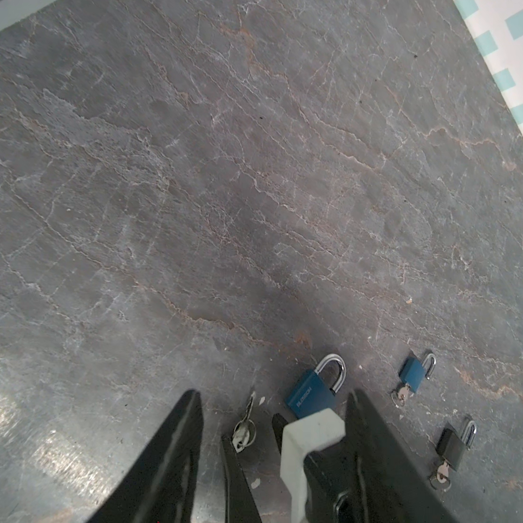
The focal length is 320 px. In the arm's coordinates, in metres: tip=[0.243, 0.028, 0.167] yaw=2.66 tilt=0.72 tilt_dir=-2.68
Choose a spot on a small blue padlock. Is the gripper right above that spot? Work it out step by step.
Small blue padlock: pixel (311, 397)
Where the gripper would land: (168, 321)
Error right in the picture: about 0.116 m
Error up in the picture: about -0.067 m
Picture right, in the arm's axes = (cos(yaw), sin(yaw)) = (cos(2.66), sin(2.66)) = (-0.886, 0.463)
Picture up, in the arm's axes = (-sin(yaw), cos(yaw)) = (-0.463, -0.886)
Move = error right * picture right + error up * picture up = 0.116 * (-0.886, 0.463) + (-0.067) * (-0.463, -0.886) = (-0.072, 0.113) m
New position = tip + move = (0.243, 0.028) + (-0.072, 0.113) = (0.171, 0.141) m
Distance to move = sqrt((-0.072)^2 + 0.113^2) = 0.134 m
Lined up (within 0.02 m)? 0.134 >= 0.02, so no
